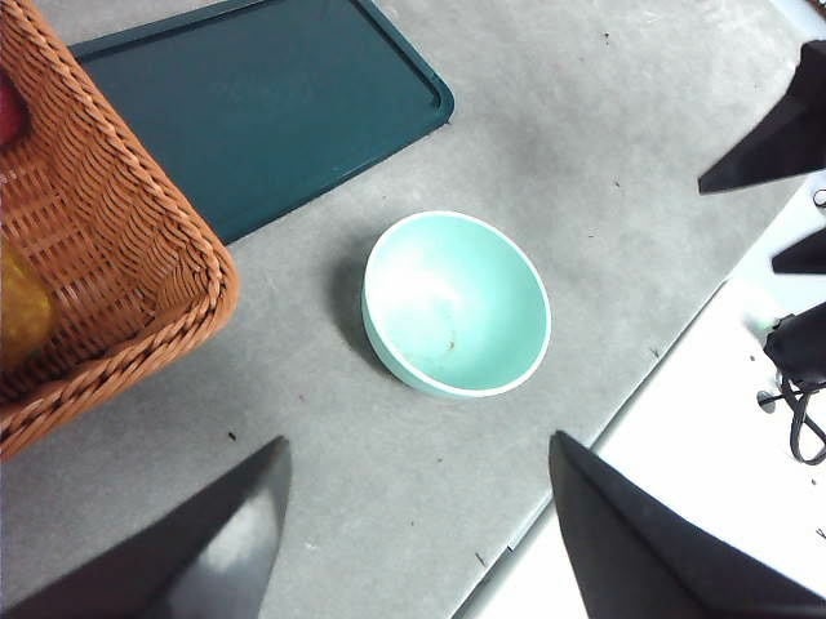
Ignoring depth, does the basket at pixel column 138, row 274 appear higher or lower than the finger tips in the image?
higher
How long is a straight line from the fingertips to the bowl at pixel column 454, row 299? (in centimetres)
29.4 centimetres
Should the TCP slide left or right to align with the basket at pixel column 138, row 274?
left
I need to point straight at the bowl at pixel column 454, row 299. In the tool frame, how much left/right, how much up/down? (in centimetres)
2.2 centimetres right; 6.7 centimetres down
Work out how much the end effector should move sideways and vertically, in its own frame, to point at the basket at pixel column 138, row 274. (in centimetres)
15.5 centimetres left; 2.3 centimetres down
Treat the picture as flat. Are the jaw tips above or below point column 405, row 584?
above
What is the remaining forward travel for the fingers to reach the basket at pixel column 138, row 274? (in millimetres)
202 millimetres
